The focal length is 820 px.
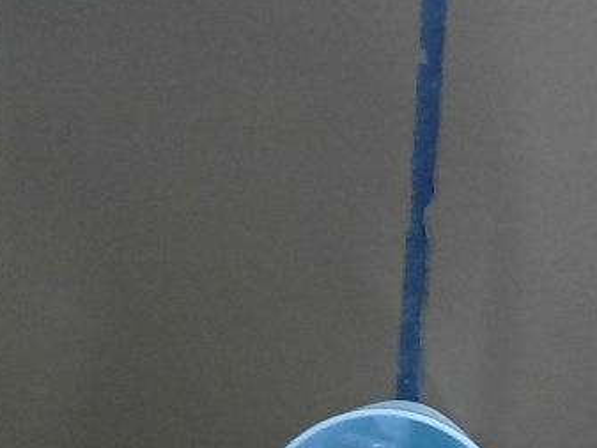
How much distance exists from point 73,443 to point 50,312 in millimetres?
51

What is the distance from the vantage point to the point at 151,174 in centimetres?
32.3

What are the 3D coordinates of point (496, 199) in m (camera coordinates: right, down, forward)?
(0.074, -0.009, 0.300)

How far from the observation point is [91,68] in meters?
0.330

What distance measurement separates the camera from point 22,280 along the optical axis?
1.082ft

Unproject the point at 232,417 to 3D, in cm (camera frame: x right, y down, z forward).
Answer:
(-2.4, 7.3, 31.3)

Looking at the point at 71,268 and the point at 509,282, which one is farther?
the point at 71,268

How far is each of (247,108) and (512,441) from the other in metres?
0.160

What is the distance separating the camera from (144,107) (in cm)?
32.5

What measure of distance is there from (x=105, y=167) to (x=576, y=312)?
188 mm

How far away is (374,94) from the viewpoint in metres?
0.310

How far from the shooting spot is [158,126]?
12.76 inches

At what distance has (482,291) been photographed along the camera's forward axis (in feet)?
0.981

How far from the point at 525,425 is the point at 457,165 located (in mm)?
100

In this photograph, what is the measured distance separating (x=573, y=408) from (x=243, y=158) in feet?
0.508

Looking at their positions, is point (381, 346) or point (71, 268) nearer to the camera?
point (381, 346)

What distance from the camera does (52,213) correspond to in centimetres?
32.9

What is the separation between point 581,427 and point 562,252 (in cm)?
6.5

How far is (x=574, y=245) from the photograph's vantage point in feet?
0.965

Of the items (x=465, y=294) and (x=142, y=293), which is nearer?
(x=465, y=294)

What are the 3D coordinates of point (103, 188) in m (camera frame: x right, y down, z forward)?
(-0.075, -0.014, 0.326)
